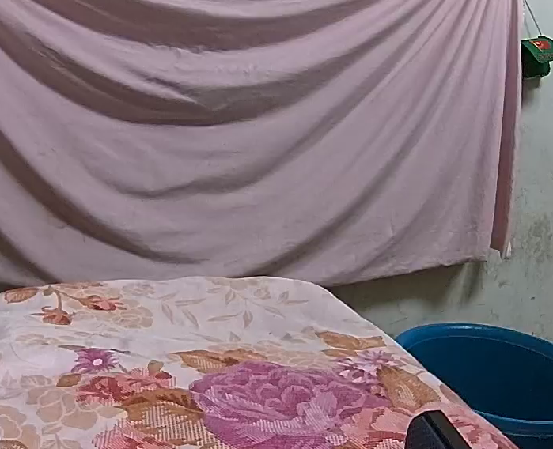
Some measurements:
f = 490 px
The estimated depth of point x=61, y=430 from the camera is 8 in.
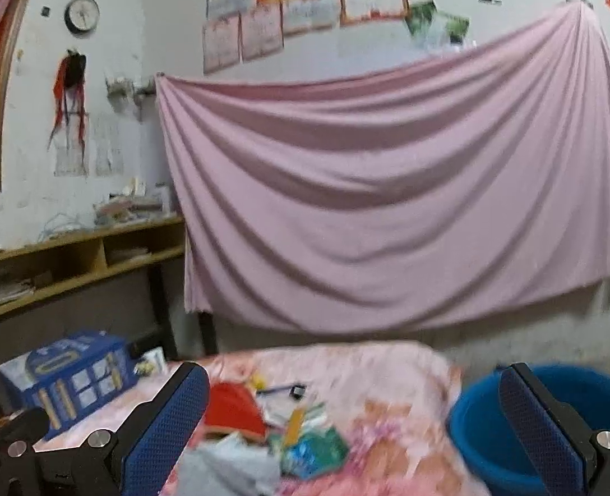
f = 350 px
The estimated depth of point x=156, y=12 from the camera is 55 in.
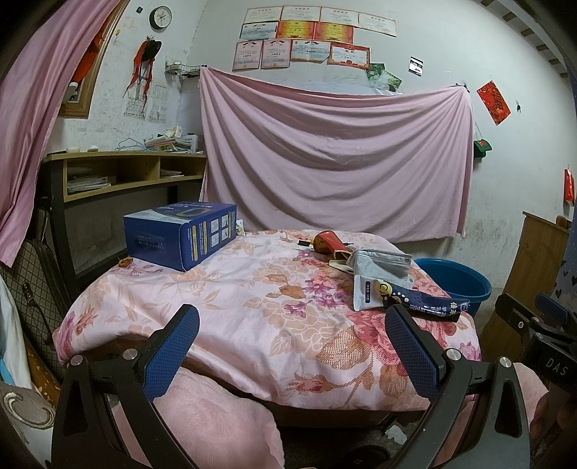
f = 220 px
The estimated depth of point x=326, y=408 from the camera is 7 in.
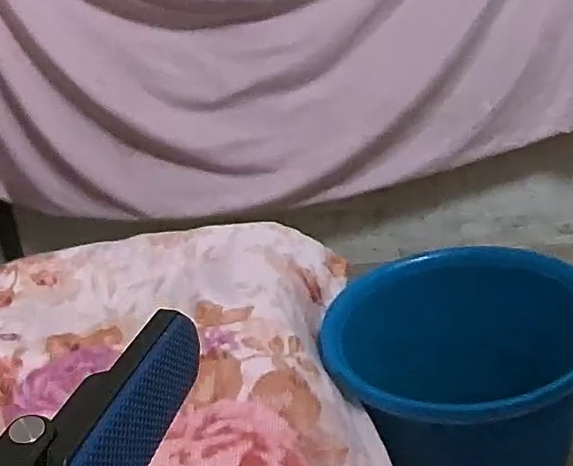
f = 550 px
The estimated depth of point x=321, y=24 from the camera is 45 in.
